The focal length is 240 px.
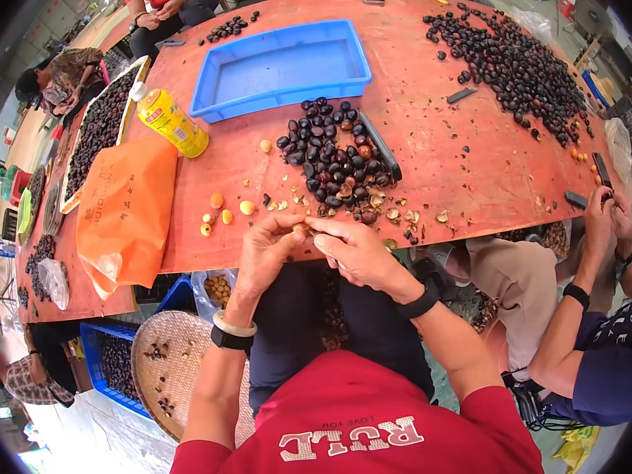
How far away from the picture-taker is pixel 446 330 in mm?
264

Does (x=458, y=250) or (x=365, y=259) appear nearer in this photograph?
(x=365, y=259)

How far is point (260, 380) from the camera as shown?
388mm

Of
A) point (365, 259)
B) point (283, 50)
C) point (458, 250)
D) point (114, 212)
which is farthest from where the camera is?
point (458, 250)

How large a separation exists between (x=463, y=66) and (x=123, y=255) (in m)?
0.835

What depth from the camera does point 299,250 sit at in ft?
1.264

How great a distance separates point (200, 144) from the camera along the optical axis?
0.419 m

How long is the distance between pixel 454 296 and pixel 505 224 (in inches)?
16.84

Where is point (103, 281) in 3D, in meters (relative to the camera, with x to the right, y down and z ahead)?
(-0.449, 0.097, 0.360)

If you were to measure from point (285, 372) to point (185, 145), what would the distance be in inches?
18.08

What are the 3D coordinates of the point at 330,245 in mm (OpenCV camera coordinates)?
(18, 11, 302)

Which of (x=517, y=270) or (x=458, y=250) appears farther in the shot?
(x=458, y=250)

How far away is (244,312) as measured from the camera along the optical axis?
30.8 centimetres

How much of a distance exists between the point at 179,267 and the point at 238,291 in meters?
0.188

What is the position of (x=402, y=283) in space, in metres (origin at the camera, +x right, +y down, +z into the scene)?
(0.101, 0.054, 0.268)

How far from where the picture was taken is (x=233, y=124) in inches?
17.73

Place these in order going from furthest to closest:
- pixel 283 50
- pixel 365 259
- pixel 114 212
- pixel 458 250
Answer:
pixel 458 250 → pixel 283 50 → pixel 114 212 → pixel 365 259

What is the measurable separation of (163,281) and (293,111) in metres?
0.701

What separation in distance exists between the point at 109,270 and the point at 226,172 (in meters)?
0.296

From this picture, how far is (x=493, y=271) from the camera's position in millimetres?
368

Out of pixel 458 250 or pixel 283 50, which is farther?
pixel 458 250

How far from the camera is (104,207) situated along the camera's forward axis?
0.351 metres

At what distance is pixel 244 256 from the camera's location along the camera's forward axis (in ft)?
1.008
